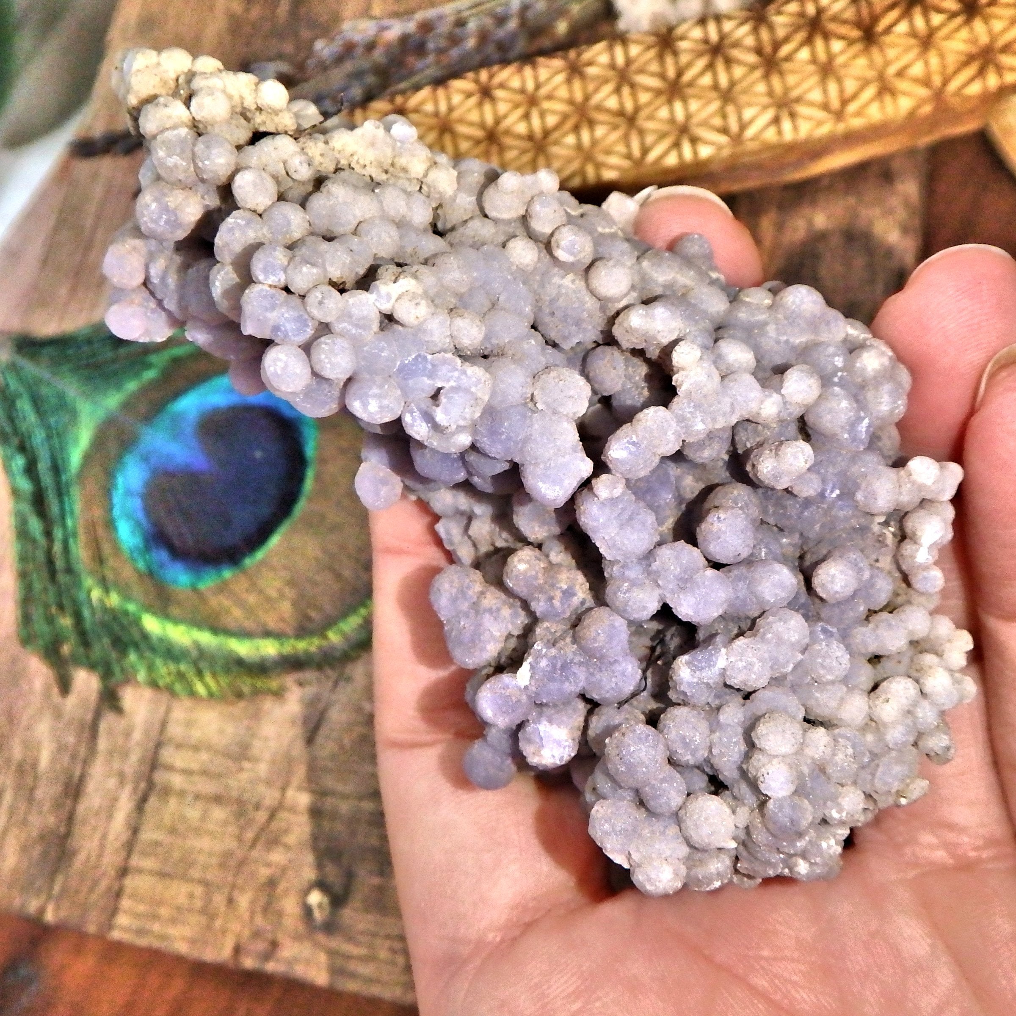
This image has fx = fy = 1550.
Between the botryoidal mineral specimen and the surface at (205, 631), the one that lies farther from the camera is the surface at (205, 631).
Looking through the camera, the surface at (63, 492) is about 0.221 meters away.
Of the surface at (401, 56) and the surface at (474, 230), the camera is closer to the surface at (474, 230).
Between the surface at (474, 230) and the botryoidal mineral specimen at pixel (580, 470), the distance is 0.029 meters.
